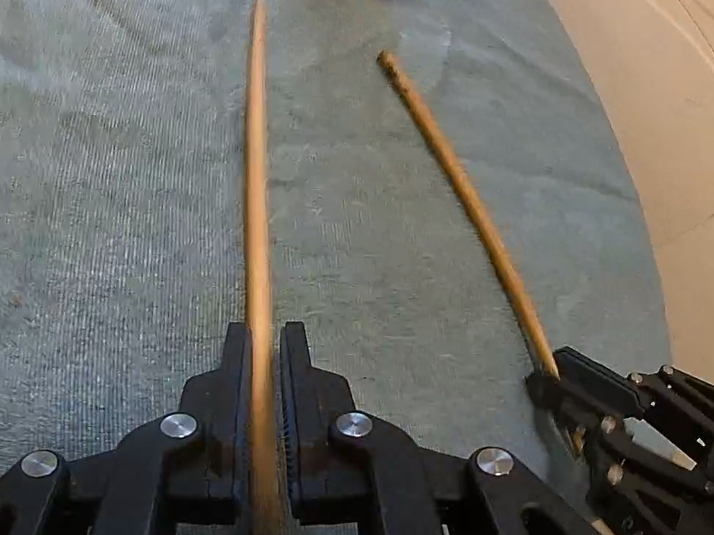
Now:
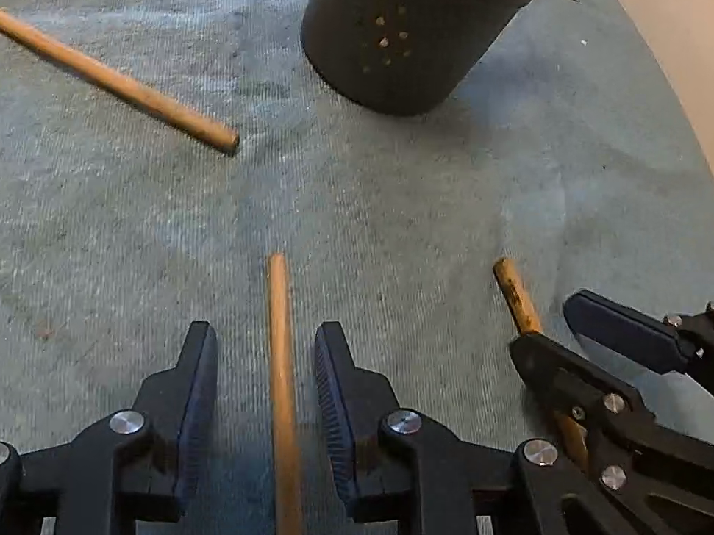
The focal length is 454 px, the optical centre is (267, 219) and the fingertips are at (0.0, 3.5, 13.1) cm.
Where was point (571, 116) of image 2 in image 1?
[469, 15]
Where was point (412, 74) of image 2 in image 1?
out of view
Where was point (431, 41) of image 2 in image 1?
out of view
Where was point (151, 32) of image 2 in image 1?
out of view
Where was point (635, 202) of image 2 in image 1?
[517, 77]
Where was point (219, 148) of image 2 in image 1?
out of view
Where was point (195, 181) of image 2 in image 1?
out of view
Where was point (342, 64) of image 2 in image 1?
out of view
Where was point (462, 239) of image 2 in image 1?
[369, 30]
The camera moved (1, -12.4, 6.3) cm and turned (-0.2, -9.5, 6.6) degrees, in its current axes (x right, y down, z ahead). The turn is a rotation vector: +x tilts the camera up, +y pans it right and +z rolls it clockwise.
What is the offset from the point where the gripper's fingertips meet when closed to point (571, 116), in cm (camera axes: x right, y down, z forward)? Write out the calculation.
In image 1: (469, 15)
Lens distortion: too large to triangulate
Depth by eye ~ 21.3 cm
Right of the camera ~ 17.5 cm
Down from the camera ~ -5.9 cm
From the fingertips = (right, down, depth) - fingertips = (17.5, -5.9, 21.3) - (0.0, 3.5, 13.1) = (17.5, -9.4, 8.2) cm
Would the fingertips close on that exact spot? no
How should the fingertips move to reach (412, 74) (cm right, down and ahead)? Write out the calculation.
In image 1: out of view, so can't triangulate
Depth by eye ~ 15.9 cm
Right of the camera ~ 5.5 cm
Down from the camera ~ -5.5 cm
From the fingertips = (right, down, depth) - fingertips = (5.5, -5.5, 15.9) - (0.0, 3.5, 13.1) = (5.5, -9.0, 2.8) cm
Would the fingertips close on that exact spot? no
